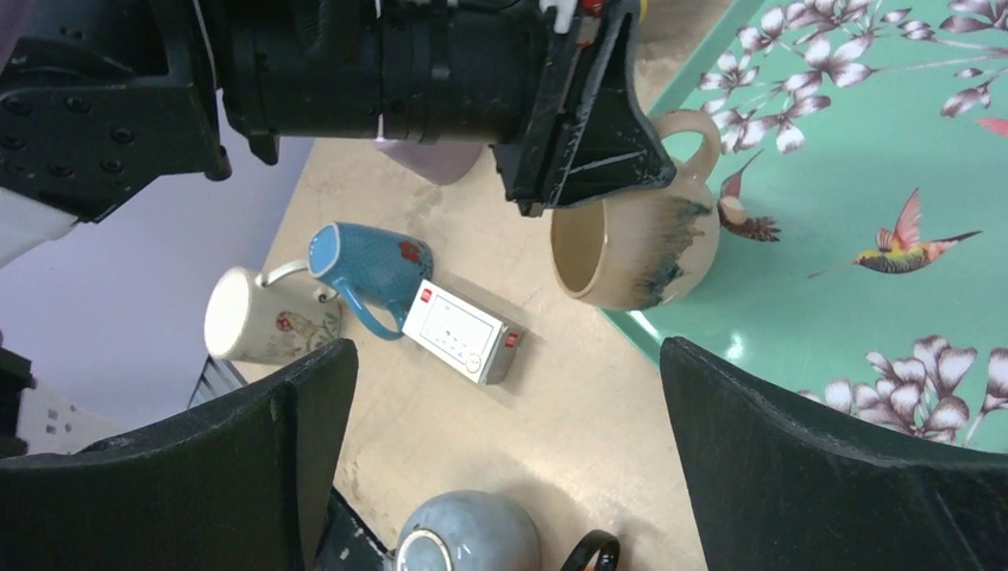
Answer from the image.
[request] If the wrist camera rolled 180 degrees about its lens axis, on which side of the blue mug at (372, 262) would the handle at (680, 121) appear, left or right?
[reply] Left.
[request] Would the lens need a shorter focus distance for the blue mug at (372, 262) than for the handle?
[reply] No.
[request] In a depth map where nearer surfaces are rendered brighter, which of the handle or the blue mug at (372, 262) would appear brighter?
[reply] The handle.
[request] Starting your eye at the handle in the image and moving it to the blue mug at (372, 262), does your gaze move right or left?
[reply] Left.
